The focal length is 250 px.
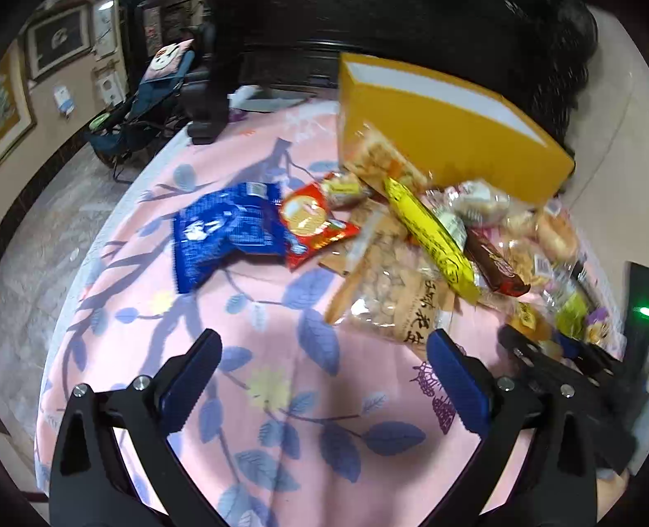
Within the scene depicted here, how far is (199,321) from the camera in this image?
6.89 inches

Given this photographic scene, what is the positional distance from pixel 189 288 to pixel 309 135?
27.6cm

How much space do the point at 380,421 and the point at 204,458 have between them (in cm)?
12.4

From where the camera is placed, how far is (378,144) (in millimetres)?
203

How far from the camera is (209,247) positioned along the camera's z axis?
6.91 inches

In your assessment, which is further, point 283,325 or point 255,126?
point 255,126

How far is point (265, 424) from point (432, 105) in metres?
0.29

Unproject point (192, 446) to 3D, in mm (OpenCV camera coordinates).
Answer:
(-89, 126, 121)

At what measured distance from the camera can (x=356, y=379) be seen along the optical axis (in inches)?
6.35

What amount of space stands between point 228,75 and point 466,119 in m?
0.36

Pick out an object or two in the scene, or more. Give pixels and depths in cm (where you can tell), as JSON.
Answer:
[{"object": "peanut bag", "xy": [397, 292]}, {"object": "folding chair", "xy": [151, 99], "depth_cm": 124.5}, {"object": "pink floral tablecloth", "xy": [281, 408], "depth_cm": 14.6}, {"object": "round red packet", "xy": [311, 219], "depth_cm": 20.6}, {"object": "green light", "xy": [643, 311]}, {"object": "blue packet", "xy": [224, 231], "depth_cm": 17.4}]

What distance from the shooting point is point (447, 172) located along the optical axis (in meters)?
0.25

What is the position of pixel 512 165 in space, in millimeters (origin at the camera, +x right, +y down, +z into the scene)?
(222, -115, 221)

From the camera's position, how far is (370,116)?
201 mm

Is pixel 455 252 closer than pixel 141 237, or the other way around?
pixel 455 252

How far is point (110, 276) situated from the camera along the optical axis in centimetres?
17.4

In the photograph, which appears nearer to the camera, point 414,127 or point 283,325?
point 283,325

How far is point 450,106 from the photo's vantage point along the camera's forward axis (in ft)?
0.59
